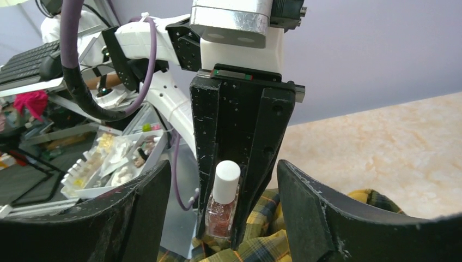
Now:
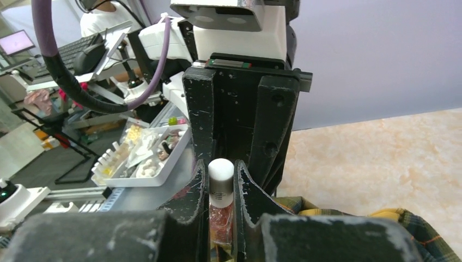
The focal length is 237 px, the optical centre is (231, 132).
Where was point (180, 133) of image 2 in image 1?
[155, 139]
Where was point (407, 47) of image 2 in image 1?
[363, 49]
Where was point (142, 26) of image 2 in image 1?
[113, 31]
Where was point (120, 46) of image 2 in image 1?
[89, 51]
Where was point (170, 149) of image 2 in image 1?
[147, 155]
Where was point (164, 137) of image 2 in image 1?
[139, 144]
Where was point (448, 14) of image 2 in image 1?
[393, 21]
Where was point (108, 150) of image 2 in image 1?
[79, 161]
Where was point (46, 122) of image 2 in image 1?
[0, 138]
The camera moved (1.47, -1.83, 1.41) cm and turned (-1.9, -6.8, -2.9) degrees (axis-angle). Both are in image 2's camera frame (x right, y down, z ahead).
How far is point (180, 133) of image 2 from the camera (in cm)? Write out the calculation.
Match in image 1: (155, 139)
Lens distortion: small
With the camera's turn undone = (155, 139) rotated by (1.9, 6.8, 2.9) degrees = (185, 128)
Shift in x = 185 - 180 = 5 px, too small to triangulate
Depth by eye ~ 84.1 cm
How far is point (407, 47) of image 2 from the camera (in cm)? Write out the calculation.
Match in image 1: (363, 49)
Lens distortion: small
With the camera's turn undone = (363, 49) rotated by (1.9, 6.8, 2.9) degrees = (409, 41)
Shift in y = 41 - 47 = -6 px, too small to triangulate
Depth by eye ~ 56.0 cm
